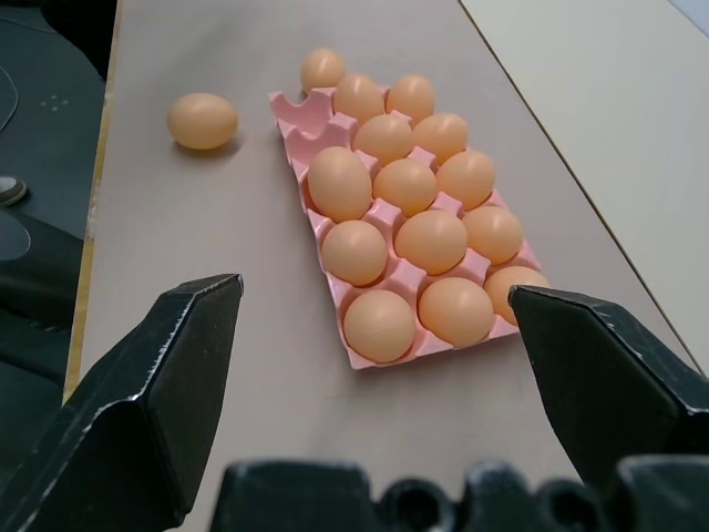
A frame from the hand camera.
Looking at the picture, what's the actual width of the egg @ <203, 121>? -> roughly 4.8 centimeters
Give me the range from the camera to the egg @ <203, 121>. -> roughly 30.4 centimeters
